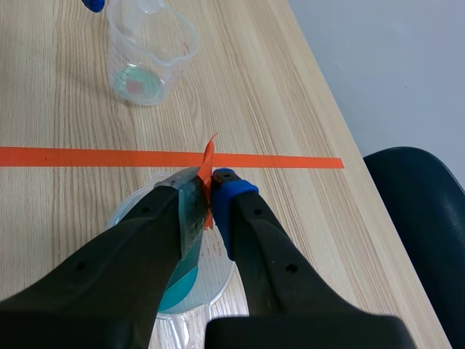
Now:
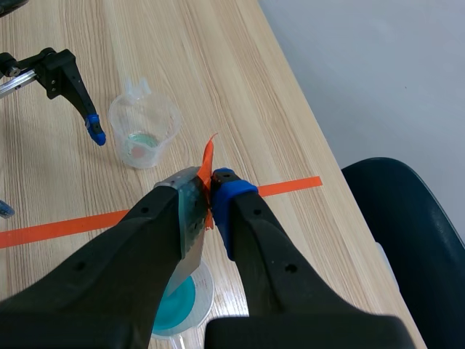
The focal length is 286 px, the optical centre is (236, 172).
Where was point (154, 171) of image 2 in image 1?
[152, 112]
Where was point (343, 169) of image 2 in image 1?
[361, 159]
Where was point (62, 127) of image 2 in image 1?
[37, 37]
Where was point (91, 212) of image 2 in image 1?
[61, 144]
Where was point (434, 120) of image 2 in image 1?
[438, 134]
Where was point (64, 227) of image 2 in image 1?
[18, 156]
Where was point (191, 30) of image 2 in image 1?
out of view
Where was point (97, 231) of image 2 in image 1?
[67, 170]
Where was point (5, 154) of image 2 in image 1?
out of view
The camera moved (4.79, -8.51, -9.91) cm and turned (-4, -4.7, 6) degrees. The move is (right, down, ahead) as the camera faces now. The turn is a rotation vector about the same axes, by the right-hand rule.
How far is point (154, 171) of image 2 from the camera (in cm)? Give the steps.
In image 1: (152, 112)
Lens distortion: small
With the camera's turn undone = (152, 112) rotated by (4, 4.7, -6) degrees = (169, 100)
Disparity in y = 100 - 171 = -71 px
Pixels from centre = 100 - 172 = -72 px
Depth = (focal length · move down - pixels from centre · move ahead) / disparity = (286 · (-8.51) - (-72) · (-9.91)) / (-71) = (-2433.86 - 713.52) / (-71) = -3147.38 / (-71) = 44.3 cm
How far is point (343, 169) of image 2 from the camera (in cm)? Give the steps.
In image 1: (361, 159)
Lens distortion: small
With the camera's turn undone = (361, 159) rotated by (4, 4.7, -6) degrees = (388, 123)
Disparity in y = 123 - 169 = -46 px
Pixels from centre = 123 - 172 = -49 px
Depth = (focal length · move down - pixels from centre · move ahead) / disparity = (286 · (-8.51) - (-49) · (-9.91)) / (-46) = (-2433.86 - 485.59) / (-46) = -2919.45 / (-46) = 63.5 cm
